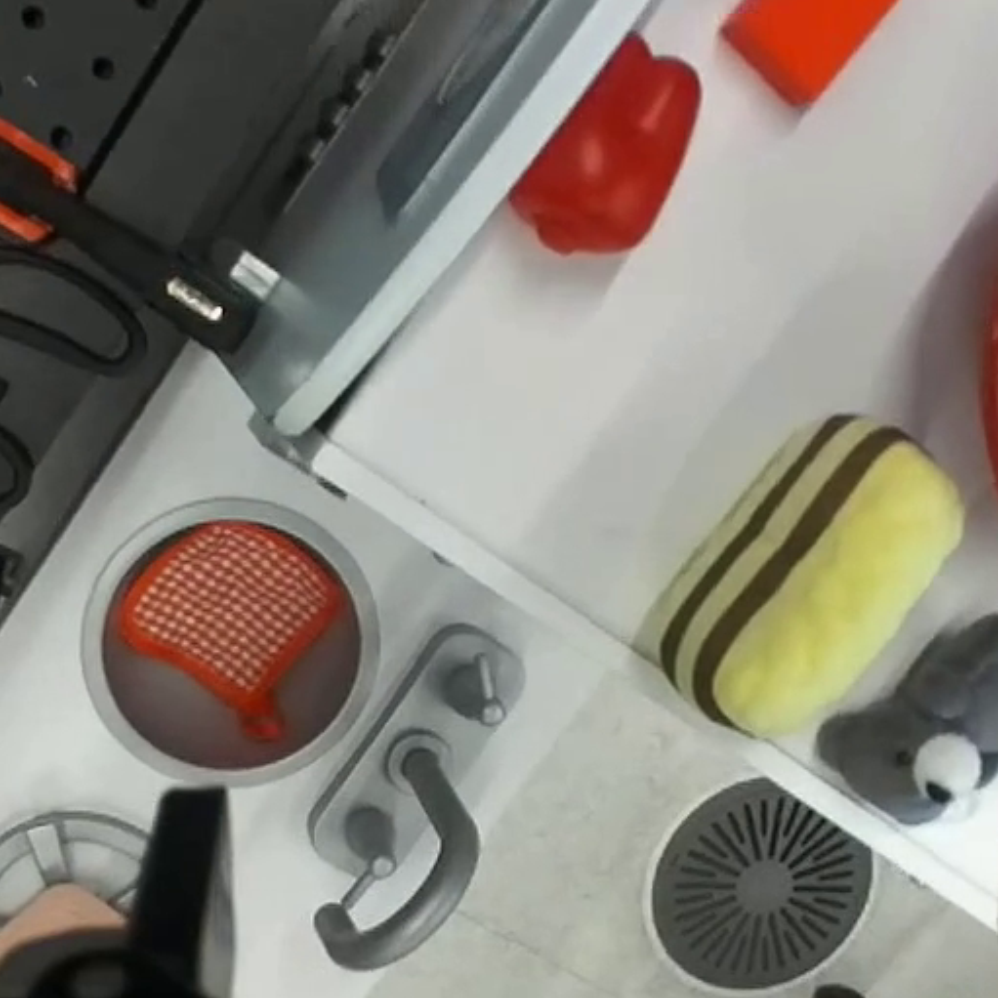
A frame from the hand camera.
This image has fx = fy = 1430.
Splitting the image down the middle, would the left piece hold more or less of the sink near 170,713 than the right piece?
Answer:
More.
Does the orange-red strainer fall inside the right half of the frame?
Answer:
No.
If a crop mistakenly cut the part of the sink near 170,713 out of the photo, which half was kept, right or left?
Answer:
Right.
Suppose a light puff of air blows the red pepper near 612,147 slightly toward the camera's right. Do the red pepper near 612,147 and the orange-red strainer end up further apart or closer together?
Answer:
Further apart.
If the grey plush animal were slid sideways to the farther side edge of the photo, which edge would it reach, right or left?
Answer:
Left.
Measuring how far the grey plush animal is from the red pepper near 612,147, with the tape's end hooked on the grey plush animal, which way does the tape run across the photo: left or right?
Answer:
Left.
